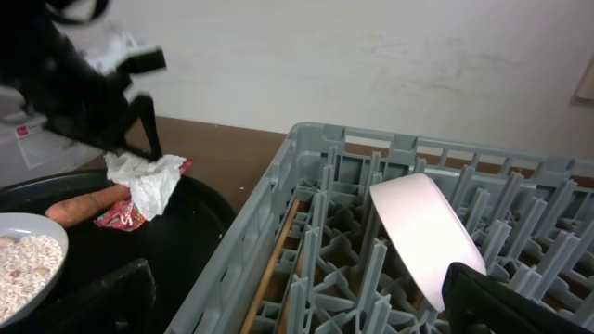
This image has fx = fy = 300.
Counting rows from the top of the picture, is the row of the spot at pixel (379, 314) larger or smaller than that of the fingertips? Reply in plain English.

The row number is larger for the spot at pixel (379, 314).

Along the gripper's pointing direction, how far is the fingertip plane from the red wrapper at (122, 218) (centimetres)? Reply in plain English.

Approximately 22.9 cm.

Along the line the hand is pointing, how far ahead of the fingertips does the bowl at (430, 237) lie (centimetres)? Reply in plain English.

Approximately 11.0 cm.

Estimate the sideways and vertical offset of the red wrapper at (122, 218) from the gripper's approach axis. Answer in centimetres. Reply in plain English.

It's 20.8 cm left and 13.6 cm down in the gripper's frame.

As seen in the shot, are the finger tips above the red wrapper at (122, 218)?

No.

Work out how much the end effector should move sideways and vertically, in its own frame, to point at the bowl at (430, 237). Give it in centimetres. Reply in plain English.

Aligning the claw with the bowl at (430, 237) in the gripper frame takes 10.1 cm right and 7.1 cm down.

